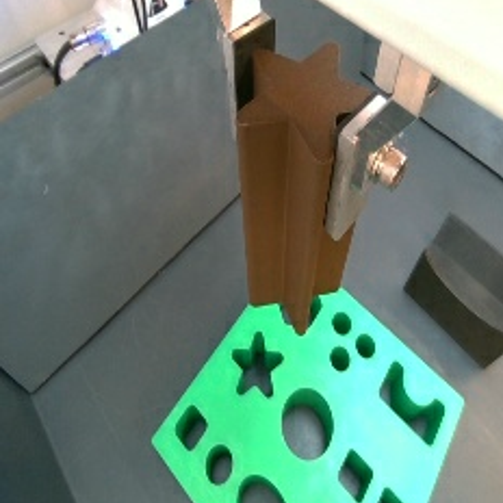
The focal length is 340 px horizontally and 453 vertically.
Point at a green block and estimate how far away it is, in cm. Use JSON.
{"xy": [226, 382], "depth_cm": 36.1}
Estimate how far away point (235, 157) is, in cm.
52.1
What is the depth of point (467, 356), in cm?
42.6
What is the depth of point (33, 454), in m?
0.347
